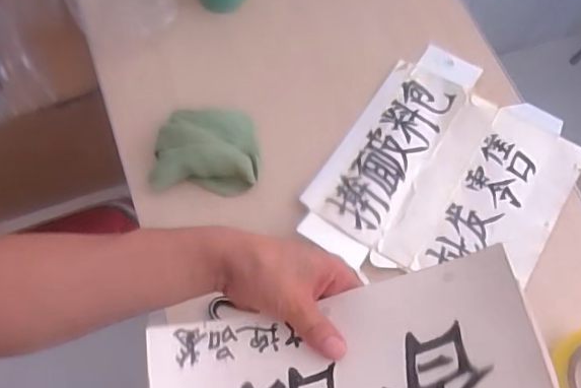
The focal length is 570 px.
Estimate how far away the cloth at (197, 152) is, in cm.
73.6
